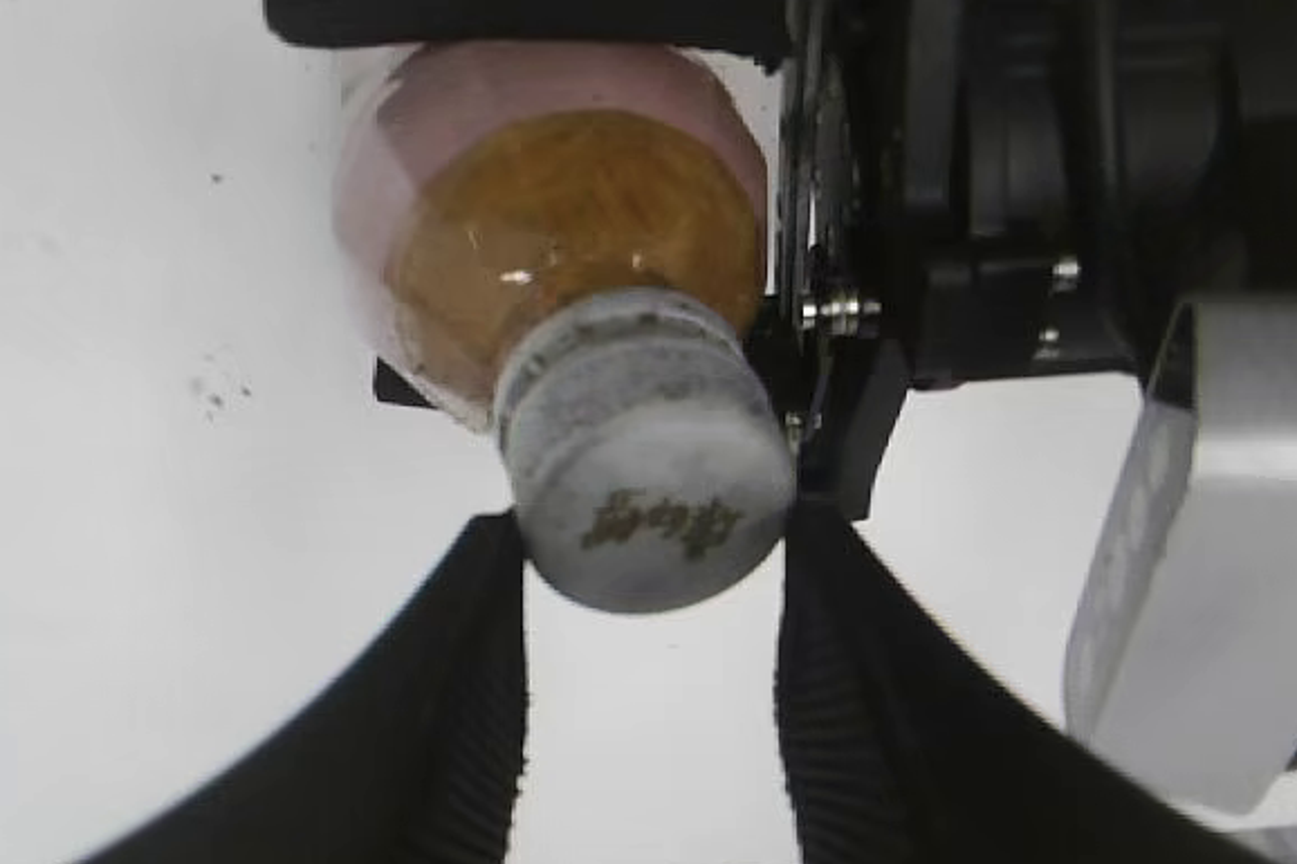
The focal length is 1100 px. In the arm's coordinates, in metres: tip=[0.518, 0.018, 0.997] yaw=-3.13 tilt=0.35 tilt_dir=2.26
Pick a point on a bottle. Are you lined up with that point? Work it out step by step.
Bottle: at (553, 203)
Where the gripper would land: (659, 600)
Error right in the picture ~ -0.003 m
Error up in the picture ~ 0.025 m
Picture right, in the arm's axes = (cos(yaw), sin(yaw)) = (cos(-3.13), sin(-3.13)) = (-1.000, -0.012)
Picture up, in the arm's axes = (-sin(yaw), cos(yaw)) = (0.012, -1.000)
Move = error right * picture right + error up * picture up = -0.003 * (-1.000, -0.012) + 0.025 * (0.012, -1.000) = (0.003, -0.025) m
Goal = tip + move = (0.518, 0.018) + (0.003, -0.025) = (0.521, -0.007) m
Distance to move = sqrt(0.003**2 + (-0.025)**2) = 0.025 m
Lined up (within 0.02 m)? 0.025 >= 0.02, so no
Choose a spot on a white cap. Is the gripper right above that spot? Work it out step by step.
White cap: at (636, 432)
Where the gripper would land: (659, 600)
Error right in the picture ~ -0.002 m
Error up in the picture ~ 0.022 m
Picture right, in the arm's axes = (cos(yaw), sin(yaw)) = (cos(-3.13), sin(-3.13)) = (-1.000, -0.012)
Picture up, in the arm's axes = (-sin(yaw), cos(yaw)) = (0.012, -1.000)
Move = error right * picture right + error up * picture up = -0.002 * (-1.000, -0.012) + 0.022 * (0.012, -1.000) = (0.002, -0.022) m
Goal = tip + move = (0.518, 0.018) + (0.002, -0.022) = (0.520, -0.004) m
Distance to move = sqrt(0.002**2 + (-0.022)**2) = 0.022 m
Lined up (within 0.02 m)? 0.022 >= 0.02, so no
